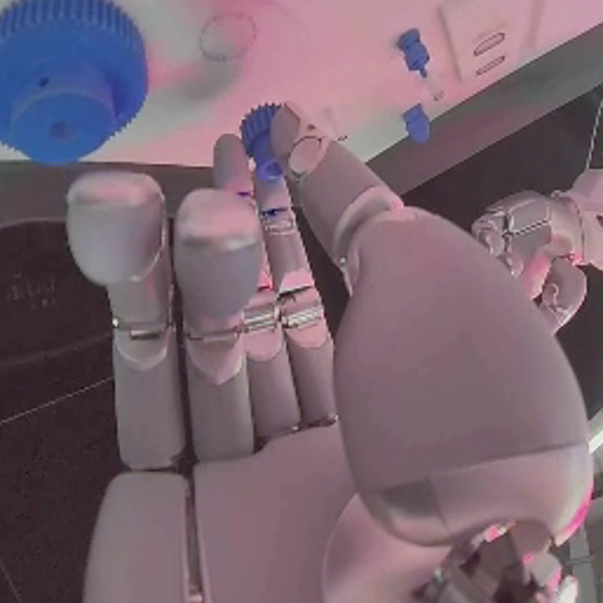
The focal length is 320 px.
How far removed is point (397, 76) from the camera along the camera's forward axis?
0.181m

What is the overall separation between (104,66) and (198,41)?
0.123ft

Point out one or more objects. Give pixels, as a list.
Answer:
- small blue gear (266, 127)
- large gear (59, 76)

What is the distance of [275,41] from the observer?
117 millimetres

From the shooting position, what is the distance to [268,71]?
0.135 meters

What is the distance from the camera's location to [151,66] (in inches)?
4.06

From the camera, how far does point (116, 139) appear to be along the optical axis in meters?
0.134

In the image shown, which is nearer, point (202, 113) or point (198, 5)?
point (198, 5)

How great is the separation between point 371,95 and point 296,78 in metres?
0.073

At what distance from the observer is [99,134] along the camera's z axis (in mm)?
93

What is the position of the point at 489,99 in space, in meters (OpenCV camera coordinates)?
(0.215, -0.184, 0.289)

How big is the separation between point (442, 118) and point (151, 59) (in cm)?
30.2

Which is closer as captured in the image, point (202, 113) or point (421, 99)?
point (202, 113)

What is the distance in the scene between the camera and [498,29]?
137 millimetres

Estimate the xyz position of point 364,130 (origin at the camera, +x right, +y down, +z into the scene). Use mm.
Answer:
(53, -119, 252)

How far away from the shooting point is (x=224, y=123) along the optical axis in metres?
0.163

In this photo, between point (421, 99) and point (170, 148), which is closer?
point (170, 148)
